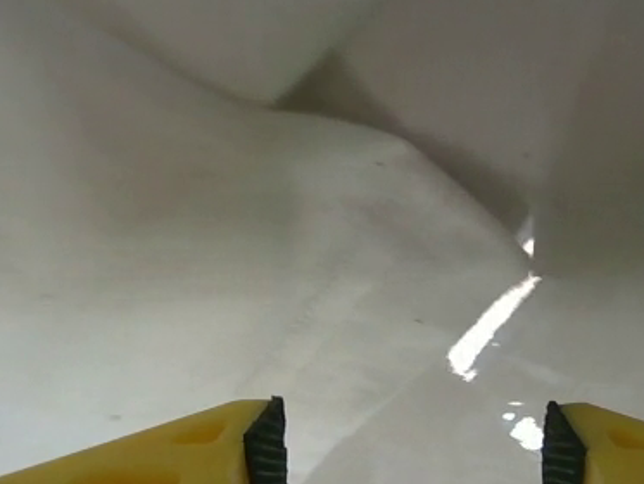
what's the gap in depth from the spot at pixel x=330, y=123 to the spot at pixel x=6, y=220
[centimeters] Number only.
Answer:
2.2
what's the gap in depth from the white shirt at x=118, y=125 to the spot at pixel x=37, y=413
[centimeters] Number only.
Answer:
4.1
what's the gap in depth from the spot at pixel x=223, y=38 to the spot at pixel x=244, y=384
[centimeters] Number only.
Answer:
3.6
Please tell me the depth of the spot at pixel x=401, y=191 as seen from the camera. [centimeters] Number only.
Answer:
10.4
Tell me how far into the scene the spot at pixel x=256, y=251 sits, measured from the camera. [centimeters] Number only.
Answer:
11.5
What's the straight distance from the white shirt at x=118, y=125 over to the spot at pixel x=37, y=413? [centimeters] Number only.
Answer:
7.1
